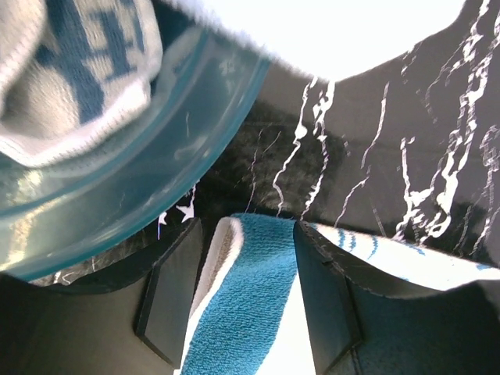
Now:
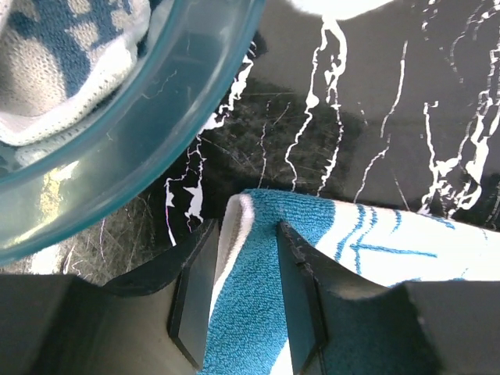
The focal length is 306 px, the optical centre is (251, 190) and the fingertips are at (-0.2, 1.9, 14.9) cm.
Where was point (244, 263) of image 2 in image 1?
[231, 283]
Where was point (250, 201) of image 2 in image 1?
[240, 226]
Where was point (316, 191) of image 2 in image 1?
[299, 214]
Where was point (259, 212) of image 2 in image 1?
[248, 236]
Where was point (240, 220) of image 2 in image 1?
[229, 243]
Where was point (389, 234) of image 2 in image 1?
[367, 258]
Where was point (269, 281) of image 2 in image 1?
[253, 299]
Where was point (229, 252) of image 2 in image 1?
[216, 273]
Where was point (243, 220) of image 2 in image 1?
[232, 244]
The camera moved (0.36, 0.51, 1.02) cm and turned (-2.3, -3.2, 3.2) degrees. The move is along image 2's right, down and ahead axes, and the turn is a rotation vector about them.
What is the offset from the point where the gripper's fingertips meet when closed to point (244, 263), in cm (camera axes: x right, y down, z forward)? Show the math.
Same point in image 1: (231, 283)
Lens distortion: small
Corrected for the turn = (231, 283) rotated by (2.3, 3.2, -3.2) degrees = (253, 270)
Parallax in x = 253 - 244 = 9 px, too small to triangulate
Depth ≈ 15.3 cm
Right of the camera = (x - centre x) * depth / focal length = (244 - 251) * 15.3 / 306 = -0.4 cm
Down from the camera = (y - centre y) * depth / focal length = (263 - 190) * 15.3 / 306 = 3.7 cm
From the fingertips = (right, down, depth) - fingertips = (-0.4, 3.7, 15.3) - (-0.2, 1.9, 14.9) = (-0.2, 1.8, 0.4) cm
Between the fingers? maybe
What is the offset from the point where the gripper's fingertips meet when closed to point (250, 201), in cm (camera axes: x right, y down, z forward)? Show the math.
Same point in image 1: (240, 226)
Lens distortion: small, but there's too little parallax to triangulate reliably
Depth ≈ 15.0 cm
Right of the camera = (x - centre x) * depth / focal length = (250 - 251) * 15.0 / 306 = 0.0 cm
Down from the camera = (y - centre y) * depth / focal length = (201 - 190) * 15.0 / 306 = 0.5 cm
From the fingertips = (right, down, depth) - fingertips = (0.0, 0.5, 15.0) - (-0.2, 1.9, 14.9) = (0.2, -1.4, 0.1) cm
Between the fingers? maybe
